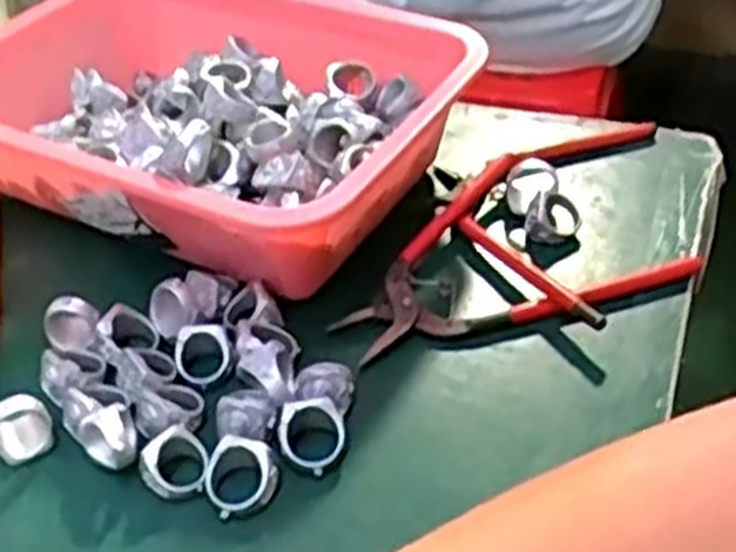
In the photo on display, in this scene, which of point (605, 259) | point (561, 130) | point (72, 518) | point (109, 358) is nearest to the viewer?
point (72, 518)

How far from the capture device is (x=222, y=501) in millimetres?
379

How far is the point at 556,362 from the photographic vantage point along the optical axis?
42.9 centimetres

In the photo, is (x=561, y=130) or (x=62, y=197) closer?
(x=62, y=197)

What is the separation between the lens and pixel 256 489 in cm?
38.1

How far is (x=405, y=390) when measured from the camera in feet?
1.395

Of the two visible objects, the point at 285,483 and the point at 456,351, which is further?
the point at 456,351

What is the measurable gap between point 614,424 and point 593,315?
0.158ft

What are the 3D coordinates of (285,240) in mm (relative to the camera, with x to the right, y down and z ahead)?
(-35, -15, 422)

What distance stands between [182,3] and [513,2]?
20.28 inches

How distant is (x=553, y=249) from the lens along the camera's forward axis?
48.7cm

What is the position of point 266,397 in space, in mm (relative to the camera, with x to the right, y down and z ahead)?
(-41, 49, 400)

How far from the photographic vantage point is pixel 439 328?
17.56 inches

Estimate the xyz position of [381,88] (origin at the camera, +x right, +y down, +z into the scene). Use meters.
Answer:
(0.007, -0.101, 0.533)

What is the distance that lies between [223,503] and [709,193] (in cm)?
30.1

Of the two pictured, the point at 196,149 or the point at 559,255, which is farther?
the point at 559,255

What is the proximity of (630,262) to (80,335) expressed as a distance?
0.260 meters

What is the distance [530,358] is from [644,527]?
160 mm

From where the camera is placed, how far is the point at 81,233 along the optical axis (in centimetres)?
51.6

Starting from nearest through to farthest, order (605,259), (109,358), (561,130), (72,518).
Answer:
(72,518), (109,358), (605,259), (561,130)

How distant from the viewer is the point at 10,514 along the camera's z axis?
0.387 meters

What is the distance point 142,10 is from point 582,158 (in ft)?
0.890

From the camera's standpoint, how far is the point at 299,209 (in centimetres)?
41.5
